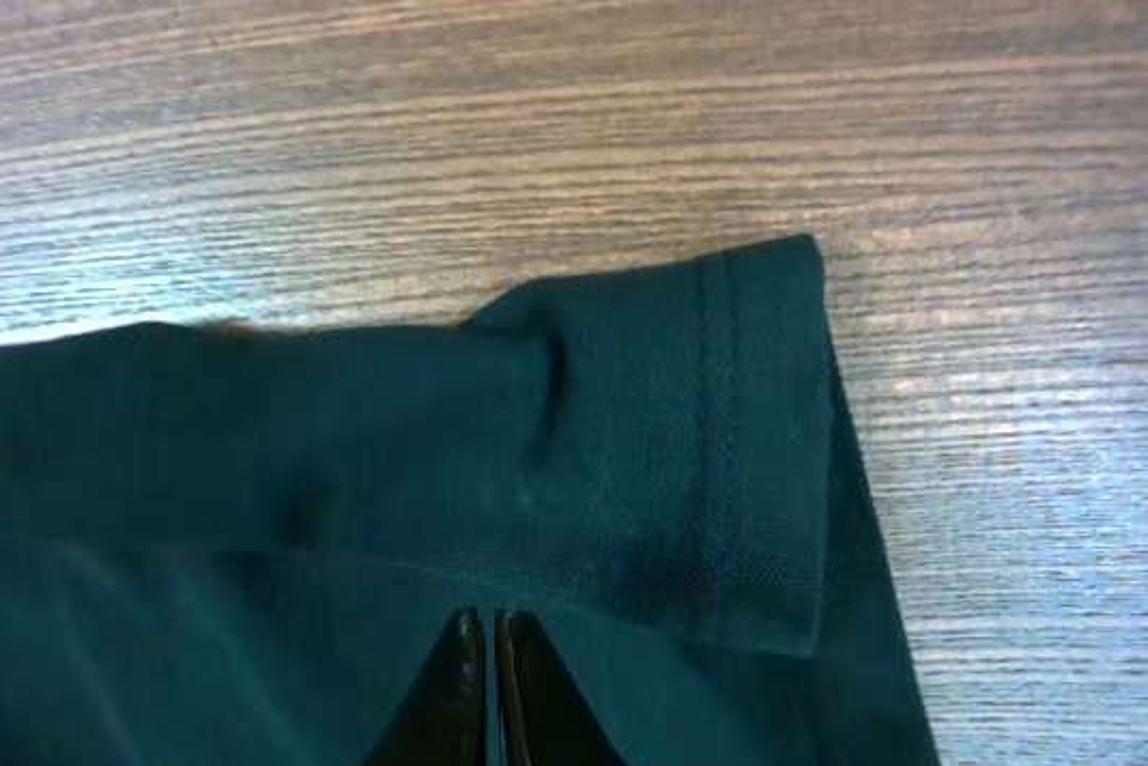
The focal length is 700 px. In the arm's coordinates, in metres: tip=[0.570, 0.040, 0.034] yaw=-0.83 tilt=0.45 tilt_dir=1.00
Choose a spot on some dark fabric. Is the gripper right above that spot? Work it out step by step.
Dark fabric: at (170, 523)
Spot straight below the gripper: (528, 574)
Error right in the picture ≈ -0.072 m
Error up in the picture ≈ 0.007 m
Picture right, in the arm's axes = (cos(yaw), sin(yaw)) = (cos(-0.83), sin(-0.83)) = (0.675, -0.738)
Picture up, in the arm's axes = (-sin(yaw), cos(yaw)) = (0.738, 0.675)
Move = error right · picture right + error up · picture up = -0.072 · (0.675, -0.738) + 0.007 · (0.738, 0.675) = (-0.043, 0.058) m
Target = tip + move = (0.570, 0.040) + (-0.043, 0.058) = (0.527, 0.098) m
Distance to move = √((-0.043)² + 0.058²) = 0.072 m
Lined up (within 0.02 m)? 0.072 ≥ 0.02, so no
